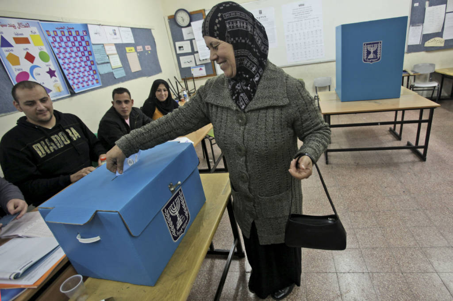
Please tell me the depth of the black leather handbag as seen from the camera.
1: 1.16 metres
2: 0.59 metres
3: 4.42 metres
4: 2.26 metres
1: 1.16 metres
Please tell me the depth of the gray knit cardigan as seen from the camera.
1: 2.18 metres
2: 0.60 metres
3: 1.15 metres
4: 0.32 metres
3: 1.15 metres
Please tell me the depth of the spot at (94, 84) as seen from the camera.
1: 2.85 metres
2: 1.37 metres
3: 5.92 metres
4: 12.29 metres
1: 2.85 metres
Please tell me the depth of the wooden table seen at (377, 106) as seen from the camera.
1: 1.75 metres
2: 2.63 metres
2: 2.63 metres
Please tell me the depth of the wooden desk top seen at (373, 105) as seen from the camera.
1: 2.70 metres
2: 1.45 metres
1: 2.70 metres
